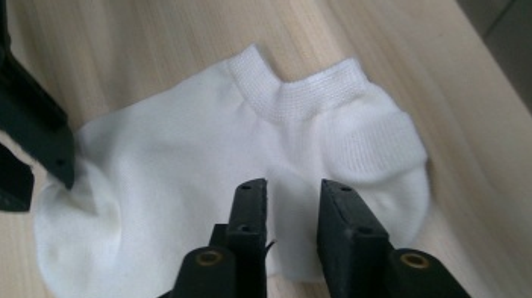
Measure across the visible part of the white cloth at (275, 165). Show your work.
True span ≈ 15.0 cm
Edges: (38, 203), (420, 142)
Span in pixels = √((420 − 38)² + (203 − 142)²) = 387 px
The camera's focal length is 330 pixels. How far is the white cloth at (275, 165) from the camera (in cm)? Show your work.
Distance from the camera = focal length × true span / span in pixels = 330 × 15.0 / 387 = 12.8 cm
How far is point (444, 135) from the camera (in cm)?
11.8
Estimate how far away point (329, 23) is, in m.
0.133
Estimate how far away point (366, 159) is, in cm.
12.0
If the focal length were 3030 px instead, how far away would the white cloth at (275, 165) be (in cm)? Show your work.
Distance from the camera = focal length × true span / span in pixels = 3030 × 15.0 / 387 = 117.4 cm
